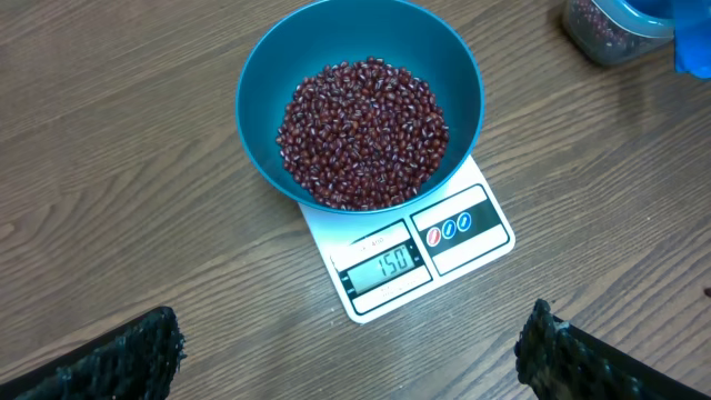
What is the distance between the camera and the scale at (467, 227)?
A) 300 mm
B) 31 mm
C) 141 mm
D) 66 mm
A)
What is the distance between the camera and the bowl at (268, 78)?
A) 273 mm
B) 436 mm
A)
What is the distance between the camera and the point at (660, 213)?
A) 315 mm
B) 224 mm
A)
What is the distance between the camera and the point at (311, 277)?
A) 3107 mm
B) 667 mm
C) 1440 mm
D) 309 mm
D)
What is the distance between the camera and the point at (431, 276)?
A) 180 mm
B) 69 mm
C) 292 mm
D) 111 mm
C)
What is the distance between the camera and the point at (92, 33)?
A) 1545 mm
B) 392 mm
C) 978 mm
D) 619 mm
B)
